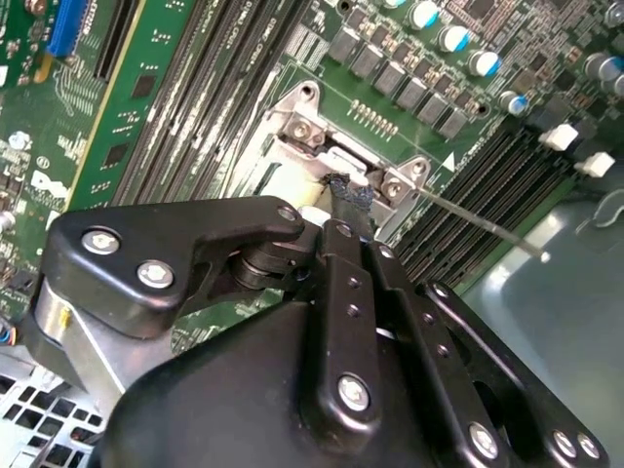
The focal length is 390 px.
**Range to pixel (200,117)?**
Around 154 millimeters

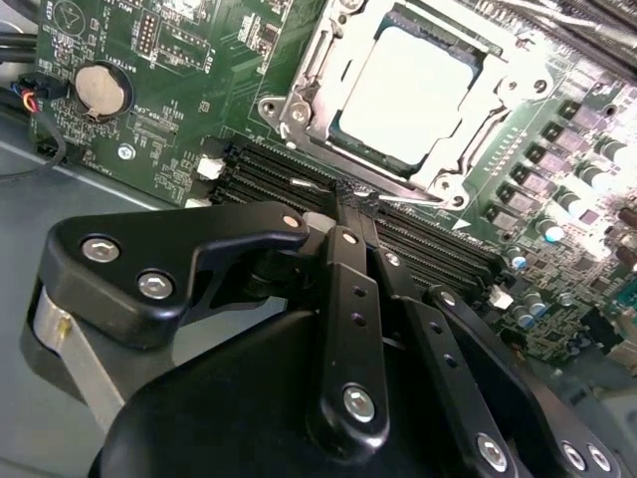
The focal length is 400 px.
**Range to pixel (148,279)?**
Around 71 millimeters

